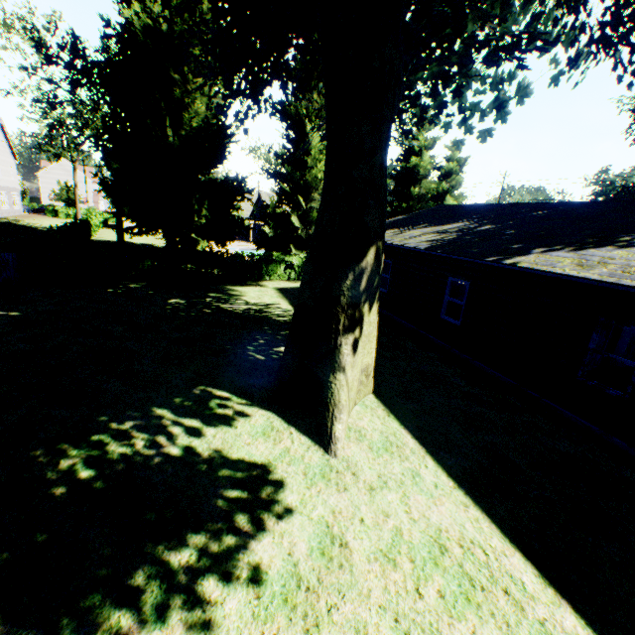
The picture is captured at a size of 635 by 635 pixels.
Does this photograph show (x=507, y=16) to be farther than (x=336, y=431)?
Yes

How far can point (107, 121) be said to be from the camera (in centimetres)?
2303

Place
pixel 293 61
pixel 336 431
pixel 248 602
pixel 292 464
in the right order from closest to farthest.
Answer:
pixel 248 602 < pixel 292 464 < pixel 336 431 < pixel 293 61

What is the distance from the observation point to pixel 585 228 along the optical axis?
30.2 feet

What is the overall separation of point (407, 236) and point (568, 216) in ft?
17.8

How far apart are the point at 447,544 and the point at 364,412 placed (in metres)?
3.20

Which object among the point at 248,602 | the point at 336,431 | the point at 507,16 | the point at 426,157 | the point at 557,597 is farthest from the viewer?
the point at 426,157

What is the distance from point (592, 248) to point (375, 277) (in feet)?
18.4

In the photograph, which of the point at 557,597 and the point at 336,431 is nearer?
the point at 557,597

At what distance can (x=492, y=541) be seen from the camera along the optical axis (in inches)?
180

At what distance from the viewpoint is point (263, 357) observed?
973cm

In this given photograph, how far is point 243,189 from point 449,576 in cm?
2667

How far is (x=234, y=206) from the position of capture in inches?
1011

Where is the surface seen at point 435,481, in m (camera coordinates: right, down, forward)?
(2.06, 2.87, 5.55)

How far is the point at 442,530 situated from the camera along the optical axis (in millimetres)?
4656

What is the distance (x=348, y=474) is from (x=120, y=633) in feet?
11.3

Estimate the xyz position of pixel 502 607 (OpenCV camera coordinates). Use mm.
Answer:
(2187, 3430, 3752)

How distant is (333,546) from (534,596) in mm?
2499

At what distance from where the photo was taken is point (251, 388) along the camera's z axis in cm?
794

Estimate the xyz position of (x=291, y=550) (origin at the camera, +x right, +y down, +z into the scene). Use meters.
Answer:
(-0.34, 3.05, 4.16)

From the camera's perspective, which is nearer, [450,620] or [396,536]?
[450,620]

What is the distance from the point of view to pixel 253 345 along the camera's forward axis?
10.5m

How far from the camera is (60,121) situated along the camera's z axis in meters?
50.0
